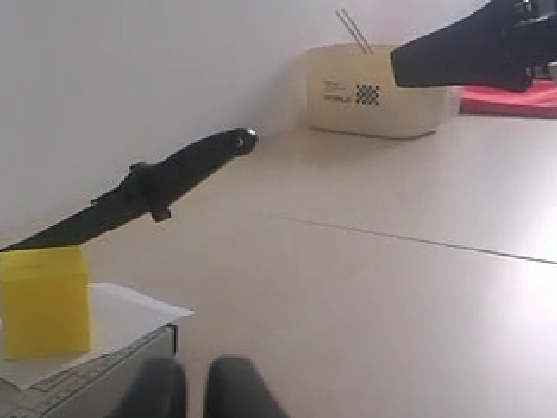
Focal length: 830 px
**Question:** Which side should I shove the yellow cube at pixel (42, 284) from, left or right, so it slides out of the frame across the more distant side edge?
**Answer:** Left

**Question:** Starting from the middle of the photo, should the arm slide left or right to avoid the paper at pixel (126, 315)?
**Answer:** Right

